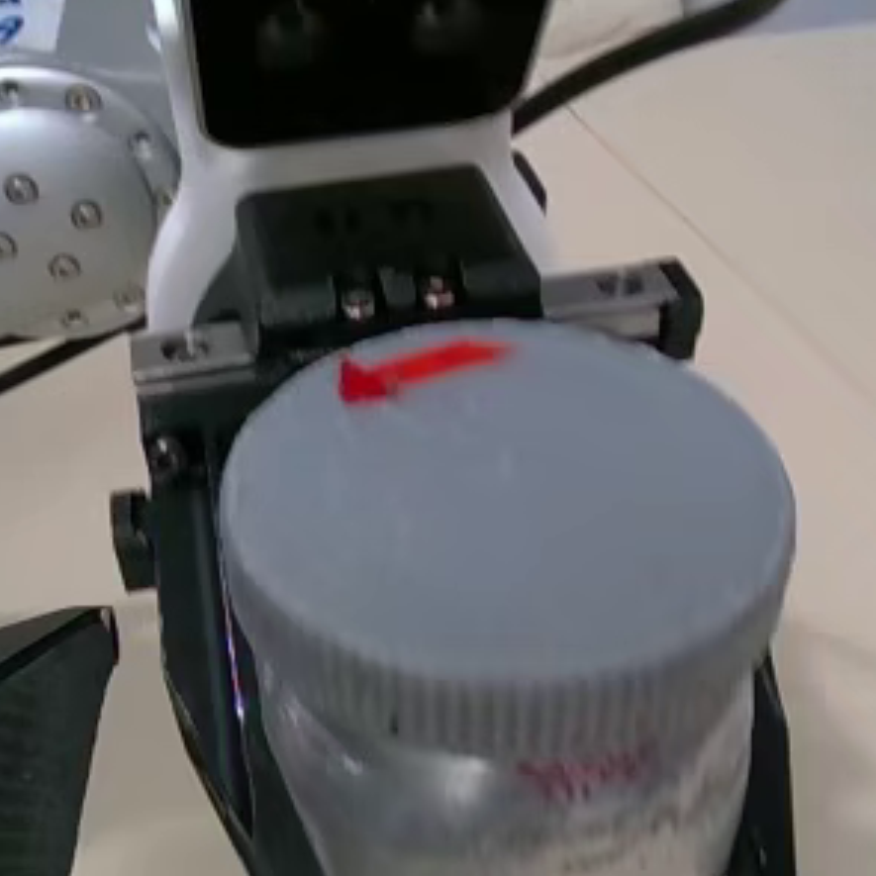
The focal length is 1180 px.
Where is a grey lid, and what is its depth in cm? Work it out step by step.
Position in the image: (521, 553)
Edge pixels: (224, 538), (791, 538)
Size in the image = 791 - 224 = 567 px
Physical size ≈ 4.7 cm
Distance = focal length * physical size / size in the image = 1180 * 4.7 / 567 = 9.8 cm
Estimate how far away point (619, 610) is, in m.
0.089
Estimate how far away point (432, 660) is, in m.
0.085
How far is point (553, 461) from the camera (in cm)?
10.1
